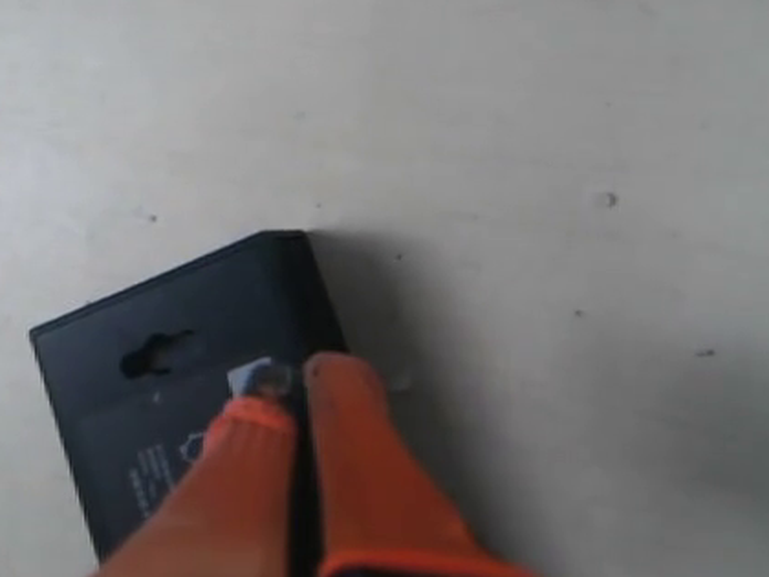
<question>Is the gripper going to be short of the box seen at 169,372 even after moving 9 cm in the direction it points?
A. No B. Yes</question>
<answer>A.</answer>
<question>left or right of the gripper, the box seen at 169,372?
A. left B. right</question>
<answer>A.</answer>
